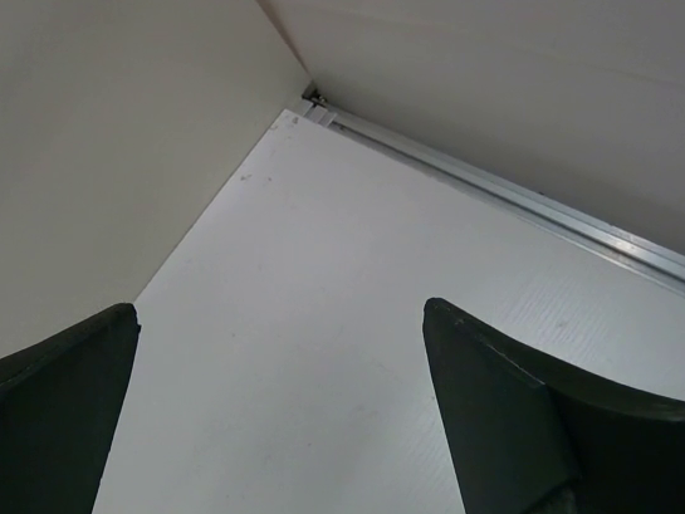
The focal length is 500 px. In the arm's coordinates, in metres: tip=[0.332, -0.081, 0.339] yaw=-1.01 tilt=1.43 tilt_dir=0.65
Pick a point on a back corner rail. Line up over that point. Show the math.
Back corner rail: pixel (522, 200)
Where the gripper would land: (498, 449)
Gap right in the image ≈ 0.065 m
Gap up in the image ≈ 0.216 m
Image right, in the arm's axes = (cos(yaw), sin(yaw)) = (cos(-1.01), sin(-1.01)) = (0.532, -0.847)
Image up, in the arm's axes = (-sin(yaw), cos(yaw)) = (0.847, 0.532)
Move = gap right · image right + gap up · image up = 0.065 · (0.532, -0.847) + 0.216 · (0.847, 0.532) = (0.218, 0.060) m
New position = tip + move = (0.332, -0.081) + (0.218, 0.060) = (0.550, -0.021) m
Length of the move = √(0.218² + 0.060²) = 0.226 m
Lined up before the move (within 0.02 m)? 0.226 ≥ 0.02, so no
